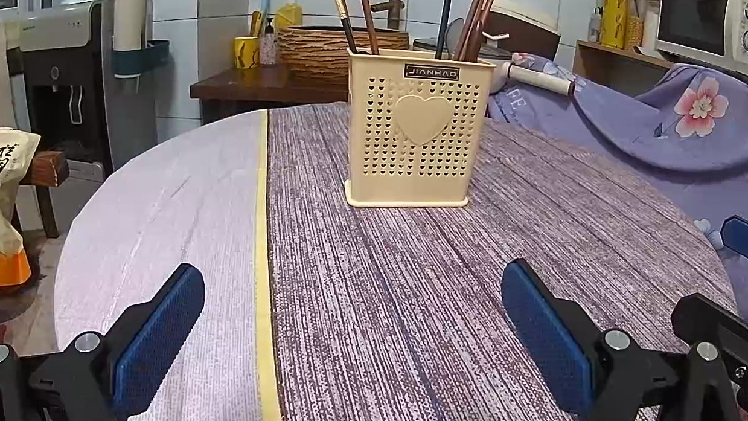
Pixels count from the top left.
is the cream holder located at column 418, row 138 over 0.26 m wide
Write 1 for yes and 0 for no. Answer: 0
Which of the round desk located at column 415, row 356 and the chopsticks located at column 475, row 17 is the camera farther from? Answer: the chopsticks
